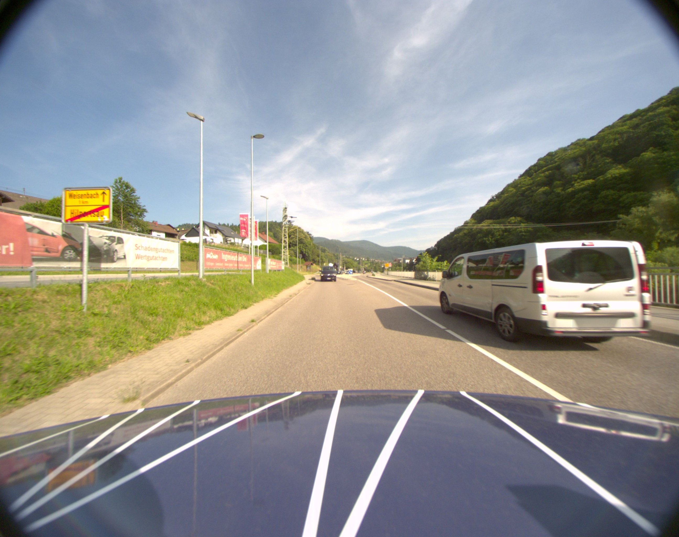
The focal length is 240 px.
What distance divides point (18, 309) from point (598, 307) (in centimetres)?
830

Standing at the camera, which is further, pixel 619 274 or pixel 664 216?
pixel 664 216

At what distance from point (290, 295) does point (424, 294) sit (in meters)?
8.33

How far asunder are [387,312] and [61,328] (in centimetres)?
820

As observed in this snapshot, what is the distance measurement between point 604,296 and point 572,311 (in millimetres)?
487

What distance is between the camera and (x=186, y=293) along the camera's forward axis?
7.48m

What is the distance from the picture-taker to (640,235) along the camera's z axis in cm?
5531

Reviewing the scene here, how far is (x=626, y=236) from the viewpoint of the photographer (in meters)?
60.0

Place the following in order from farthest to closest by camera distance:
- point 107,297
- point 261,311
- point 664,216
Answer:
point 664,216 → point 261,311 → point 107,297

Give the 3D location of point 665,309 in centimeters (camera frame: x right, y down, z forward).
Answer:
(378, 44, 277)

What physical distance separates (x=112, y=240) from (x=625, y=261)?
9.26m

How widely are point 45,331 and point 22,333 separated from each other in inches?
10.4

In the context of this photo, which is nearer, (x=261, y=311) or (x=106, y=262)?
(x=106, y=262)

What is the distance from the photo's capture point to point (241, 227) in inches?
1275

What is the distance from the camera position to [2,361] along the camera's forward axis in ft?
9.80

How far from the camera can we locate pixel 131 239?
614cm

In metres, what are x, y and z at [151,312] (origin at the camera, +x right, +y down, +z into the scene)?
(-4.41, 0.97, 5.54)

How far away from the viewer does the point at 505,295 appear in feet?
15.7

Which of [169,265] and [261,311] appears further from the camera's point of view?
[261,311]

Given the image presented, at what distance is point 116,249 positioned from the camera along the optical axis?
225 inches

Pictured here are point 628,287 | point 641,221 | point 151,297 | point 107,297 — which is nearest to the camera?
point 628,287

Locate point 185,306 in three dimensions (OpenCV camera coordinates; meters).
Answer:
(-4.37, 1.00, 6.72)

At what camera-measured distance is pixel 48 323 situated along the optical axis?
3831 millimetres
